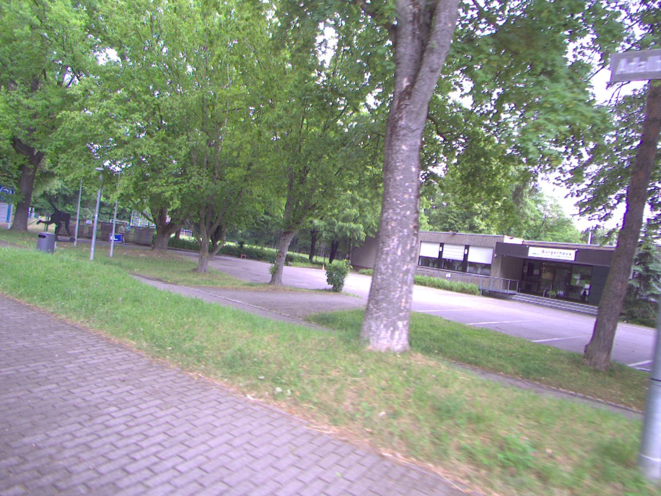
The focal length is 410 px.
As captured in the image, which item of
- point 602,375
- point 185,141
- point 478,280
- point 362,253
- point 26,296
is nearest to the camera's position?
point 26,296

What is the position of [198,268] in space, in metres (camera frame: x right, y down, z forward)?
(-6.98, 1.06, 22.18)

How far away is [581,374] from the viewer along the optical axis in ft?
29.6

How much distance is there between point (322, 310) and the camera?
13811 millimetres

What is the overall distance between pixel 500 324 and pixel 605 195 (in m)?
6.12

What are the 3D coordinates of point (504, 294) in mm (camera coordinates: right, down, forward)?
(12387, 3200, 28117)

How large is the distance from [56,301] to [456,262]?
3019 centimetres

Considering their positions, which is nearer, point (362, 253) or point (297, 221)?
point (297, 221)

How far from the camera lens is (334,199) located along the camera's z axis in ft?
46.5

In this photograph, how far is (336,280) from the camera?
19.1 m

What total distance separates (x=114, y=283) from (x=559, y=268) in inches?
1136

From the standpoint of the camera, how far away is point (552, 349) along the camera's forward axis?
431 inches

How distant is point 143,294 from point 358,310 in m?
8.09

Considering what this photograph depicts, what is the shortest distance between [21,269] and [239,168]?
9.46 metres

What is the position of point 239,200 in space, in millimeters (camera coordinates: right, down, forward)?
(-4217, -2133, 19470)

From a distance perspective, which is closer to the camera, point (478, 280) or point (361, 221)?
point (478, 280)

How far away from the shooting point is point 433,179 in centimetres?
1061

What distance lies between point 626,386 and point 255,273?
19.9 metres

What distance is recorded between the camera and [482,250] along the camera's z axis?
100.0 ft

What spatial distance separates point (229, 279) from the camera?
19184 mm

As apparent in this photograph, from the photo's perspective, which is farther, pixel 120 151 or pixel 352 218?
pixel 352 218

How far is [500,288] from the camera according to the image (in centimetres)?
2901

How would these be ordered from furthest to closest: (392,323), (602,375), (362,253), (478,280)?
(362,253), (478,280), (602,375), (392,323)
